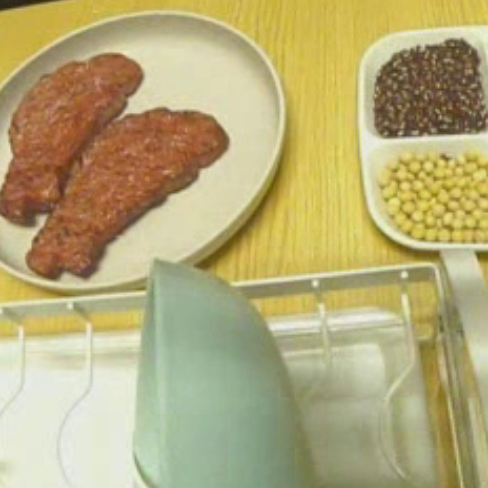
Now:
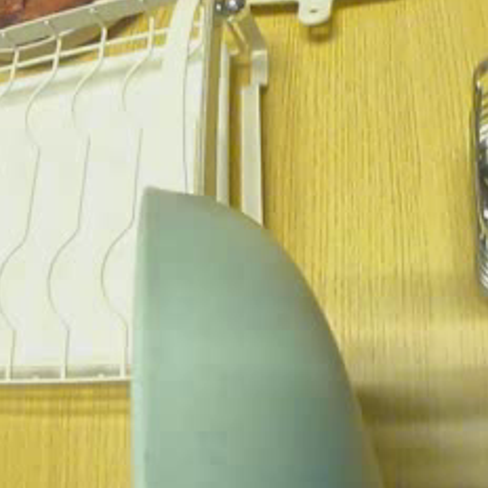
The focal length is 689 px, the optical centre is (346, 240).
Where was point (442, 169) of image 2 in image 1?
out of view
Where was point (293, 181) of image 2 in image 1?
out of view
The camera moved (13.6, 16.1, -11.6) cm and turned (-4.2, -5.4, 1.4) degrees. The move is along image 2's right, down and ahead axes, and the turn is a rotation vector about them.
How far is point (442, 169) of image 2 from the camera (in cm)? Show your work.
Same point in image 1: out of view, so can't triangulate
Depth by eye: about 37.9 cm
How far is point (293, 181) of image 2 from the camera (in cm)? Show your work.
Same point in image 1: out of view, so can't triangulate
Depth by eye: about 39.0 cm
